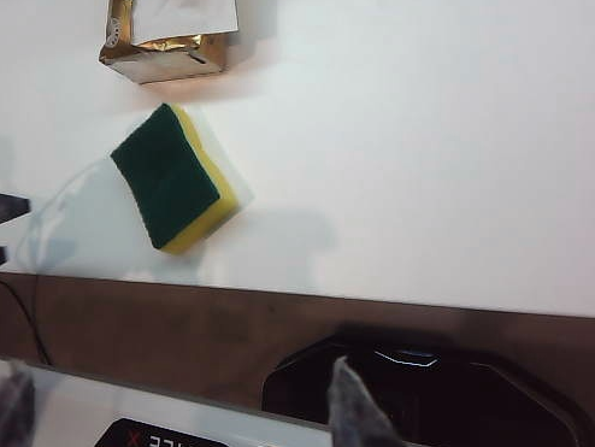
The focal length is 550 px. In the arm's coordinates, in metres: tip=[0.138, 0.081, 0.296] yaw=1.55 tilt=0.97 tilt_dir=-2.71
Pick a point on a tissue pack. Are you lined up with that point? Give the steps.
Tissue pack: pixel (170, 5)
Going straight down, the gripper lands at: (560, 330)
Gap right in the picture ≈ -0.190 m
Gap up in the picture ≈ 0.242 m
Picture right, in the arm's axes = (cos(yaw), sin(yaw)) = (cos(1.55), sin(1.55)) = (0.021, 1.000)
Picture up, in the arm's axes = (-sin(yaw), cos(yaw)) = (-1.000, 0.021)
Move = gap right × picture right + gap up × picture up = -0.190 × (0.021, 1.000) + 0.242 × (-1.000, 0.021) = (-0.246, -0.185) m
New position = tip + move = (0.138, 0.081) + (-0.246, -0.185) = (-0.108, -0.104) m
Distance to move = √((-0.246)² + (-0.185)²) = 0.308 m
Lined up (within 0.02 m)? 0.308 ≥ 0.02, so no
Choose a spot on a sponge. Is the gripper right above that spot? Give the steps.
Sponge: pixel (171, 178)
Going straight down, the gripper lands at: (560, 330)
Gap right in the picture ≈ -0.208 m
Gap up in the picture ≈ 0.112 m
Picture right, in the arm's axes = (cos(yaw), sin(yaw)) = (cos(1.55), sin(1.55)) = (0.021, 1.000)
Picture up, in the arm's axes = (-sin(yaw), cos(yaw)) = (-1.000, 0.021)
Move = gap right × picture right + gap up × picture up = -0.208 × (0.021, 1.000) + 0.112 × (-1.000, 0.021) = (-0.116, -0.206) m
New position = tip + move = (0.138, 0.081) + (-0.116, -0.206) = (0.022, -0.125) m
Distance to move = √((-0.116)² + (-0.206)²) = 0.236 m
Lined up (within 0.02 m)? 0.236 ≥ 0.02, so no
